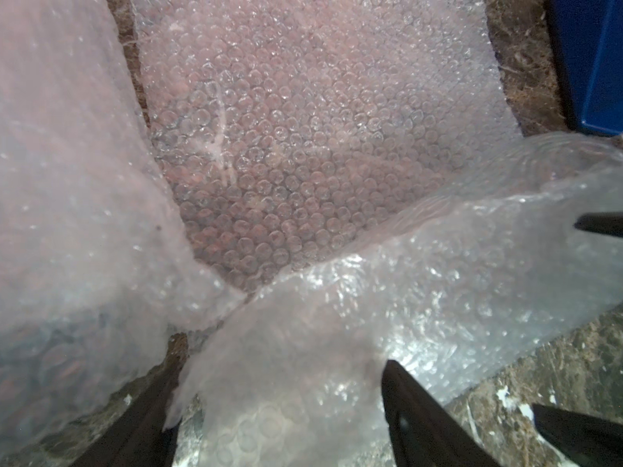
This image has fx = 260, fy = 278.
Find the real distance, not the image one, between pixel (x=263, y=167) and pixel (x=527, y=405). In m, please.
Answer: 0.251 m
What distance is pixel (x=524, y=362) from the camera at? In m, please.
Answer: 0.220 m
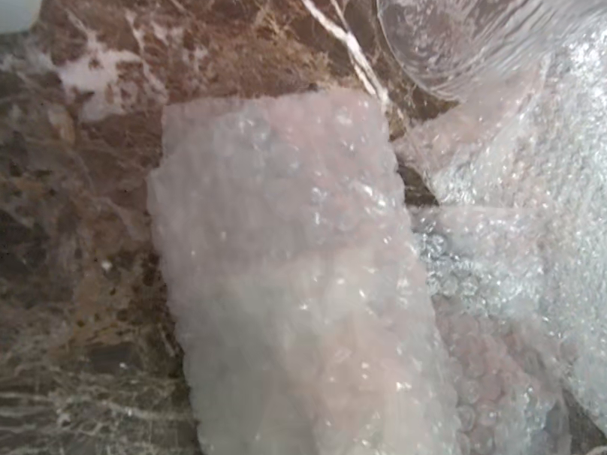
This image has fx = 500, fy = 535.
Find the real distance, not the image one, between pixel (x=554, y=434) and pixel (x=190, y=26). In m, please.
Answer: 0.257 m
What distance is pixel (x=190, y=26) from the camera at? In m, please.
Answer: 0.195 m
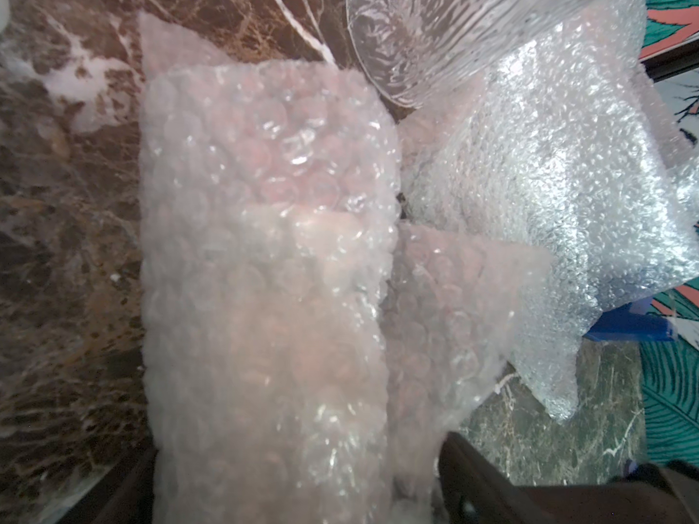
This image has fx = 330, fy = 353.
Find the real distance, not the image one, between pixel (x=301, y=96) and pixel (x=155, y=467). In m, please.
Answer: 0.095 m
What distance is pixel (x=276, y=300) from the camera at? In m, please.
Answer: 0.073 m
